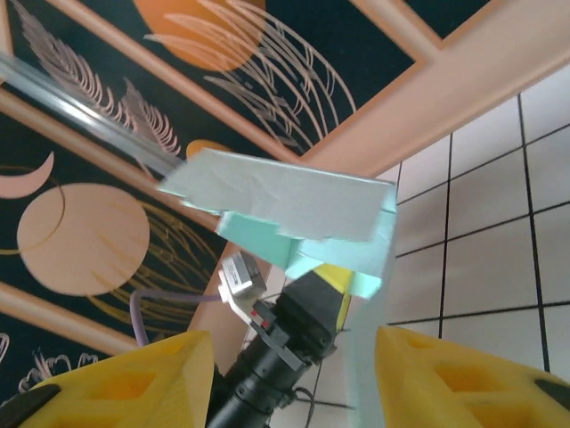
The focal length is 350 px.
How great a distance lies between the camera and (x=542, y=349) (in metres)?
0.28

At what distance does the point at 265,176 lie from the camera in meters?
0.16

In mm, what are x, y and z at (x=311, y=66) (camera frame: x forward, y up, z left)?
(563, 242, -43)

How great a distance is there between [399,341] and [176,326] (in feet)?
2.58

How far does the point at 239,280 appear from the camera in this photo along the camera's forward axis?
1.104 ft

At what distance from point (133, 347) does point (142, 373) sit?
757 mm

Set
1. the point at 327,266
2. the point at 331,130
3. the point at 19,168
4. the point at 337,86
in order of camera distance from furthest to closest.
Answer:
the point at 19,168 > the point at 331,130 > the point at 337,86 > the point at 327,266

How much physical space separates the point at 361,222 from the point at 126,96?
773 mm

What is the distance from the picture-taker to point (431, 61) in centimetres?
49.6

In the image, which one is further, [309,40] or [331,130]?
[331,130]

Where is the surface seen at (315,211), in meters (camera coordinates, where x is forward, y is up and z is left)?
(0.138, 0.002, -0.012)

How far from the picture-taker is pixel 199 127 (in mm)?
768

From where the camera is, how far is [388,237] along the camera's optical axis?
19.0 cm

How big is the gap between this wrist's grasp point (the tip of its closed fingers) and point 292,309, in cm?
22.2

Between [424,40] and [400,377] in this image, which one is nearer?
[400,377]

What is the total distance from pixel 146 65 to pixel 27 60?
31.2cm

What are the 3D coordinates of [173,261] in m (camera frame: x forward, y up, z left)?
(0.834, -0.104, 0.265)

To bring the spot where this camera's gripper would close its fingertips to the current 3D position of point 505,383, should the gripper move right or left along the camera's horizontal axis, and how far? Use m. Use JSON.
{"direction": "right", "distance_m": 0.038}

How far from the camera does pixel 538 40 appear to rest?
432 mm

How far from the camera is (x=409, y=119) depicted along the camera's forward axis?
58.3cm

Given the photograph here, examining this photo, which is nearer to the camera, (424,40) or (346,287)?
(346,287)

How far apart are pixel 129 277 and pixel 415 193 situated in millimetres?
616

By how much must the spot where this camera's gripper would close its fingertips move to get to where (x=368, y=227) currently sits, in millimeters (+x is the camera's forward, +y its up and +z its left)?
(37, 31, -29)

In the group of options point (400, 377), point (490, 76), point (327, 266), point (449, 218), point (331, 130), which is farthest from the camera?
point (331, 130)

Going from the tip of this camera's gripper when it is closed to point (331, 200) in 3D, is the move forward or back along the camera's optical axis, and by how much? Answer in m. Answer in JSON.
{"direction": "forward", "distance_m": 0.048}

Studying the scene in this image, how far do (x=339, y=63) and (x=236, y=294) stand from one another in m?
0.40

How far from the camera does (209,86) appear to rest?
0.66 meters
